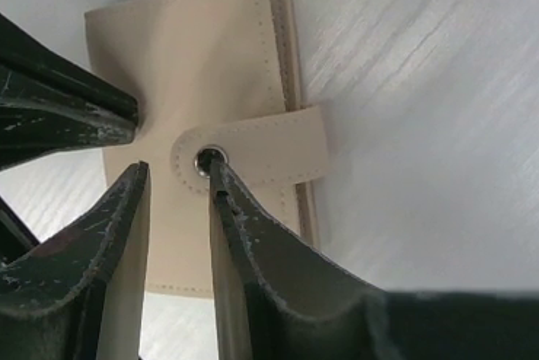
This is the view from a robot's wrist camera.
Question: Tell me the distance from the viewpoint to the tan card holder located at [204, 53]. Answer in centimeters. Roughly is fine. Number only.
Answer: 19

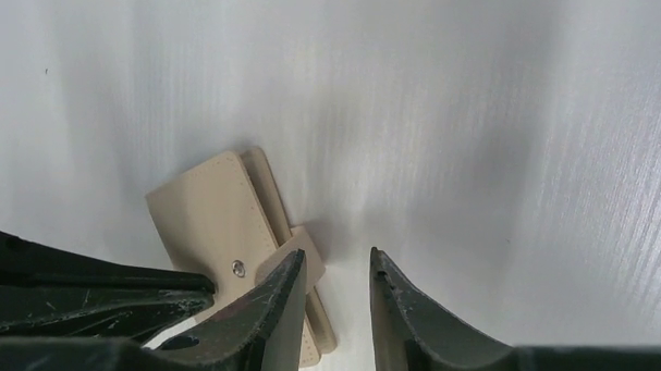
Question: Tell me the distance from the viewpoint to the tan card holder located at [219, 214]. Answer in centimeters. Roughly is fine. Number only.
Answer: 20

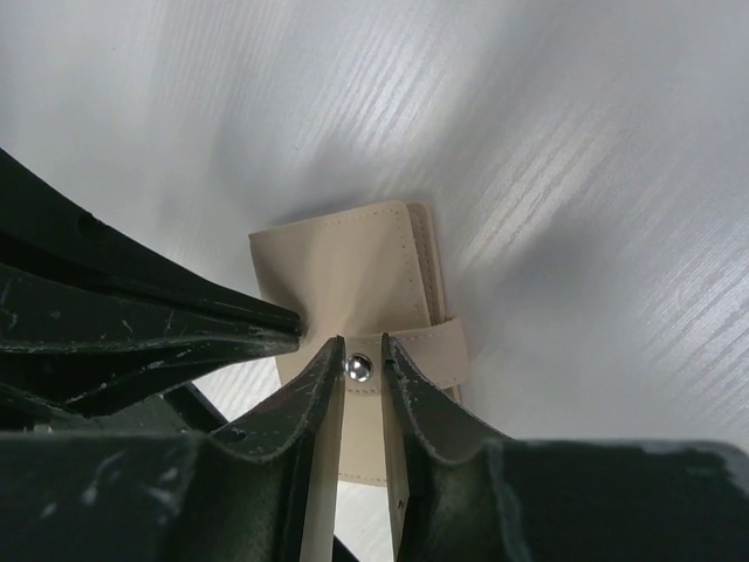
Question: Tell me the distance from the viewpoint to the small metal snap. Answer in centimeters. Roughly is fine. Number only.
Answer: 16

